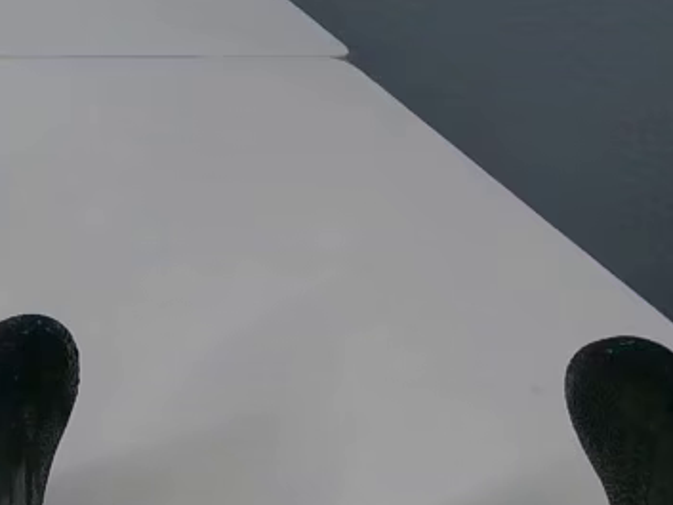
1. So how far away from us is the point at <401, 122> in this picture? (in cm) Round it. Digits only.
37
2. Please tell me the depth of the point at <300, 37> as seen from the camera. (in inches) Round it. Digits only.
18
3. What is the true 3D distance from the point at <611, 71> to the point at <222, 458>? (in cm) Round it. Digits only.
46
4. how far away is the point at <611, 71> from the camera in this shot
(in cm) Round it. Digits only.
53
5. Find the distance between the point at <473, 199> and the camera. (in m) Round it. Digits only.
0.31
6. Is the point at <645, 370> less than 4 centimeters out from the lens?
No.
